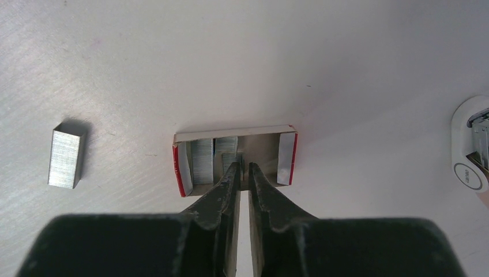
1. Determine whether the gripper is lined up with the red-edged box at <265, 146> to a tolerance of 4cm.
yes
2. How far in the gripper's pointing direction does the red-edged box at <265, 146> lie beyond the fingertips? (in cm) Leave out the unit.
0.7
